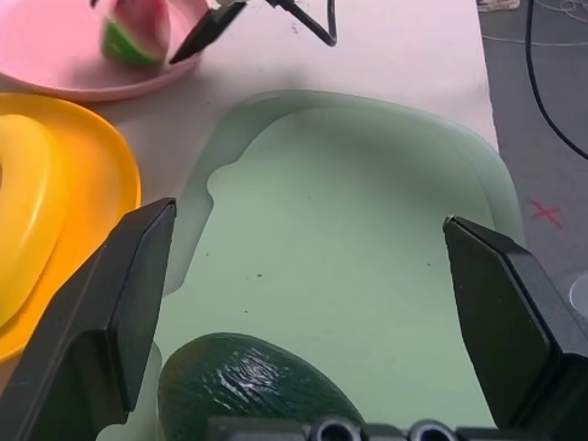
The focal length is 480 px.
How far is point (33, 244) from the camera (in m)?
0.256
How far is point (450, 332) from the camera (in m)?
0.261
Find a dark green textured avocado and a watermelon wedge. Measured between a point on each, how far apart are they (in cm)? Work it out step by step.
Dark green textured avocado: at (224, 373), depth ≈ 17.5 cm
Watermelon wedge: at (135, 39), depth ≈ 36.9 cm
Offset in the image plane ≈ 20.8 cm
Depth offset = 36.9 − 17.5 = 19.4 cm
Total distance = √(offset in the image plane² + depth offset²) = √(20.8² + 19.4²) = 28.4 cm
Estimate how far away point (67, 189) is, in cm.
29.2
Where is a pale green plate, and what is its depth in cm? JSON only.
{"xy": [310, 251], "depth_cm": 29.3}
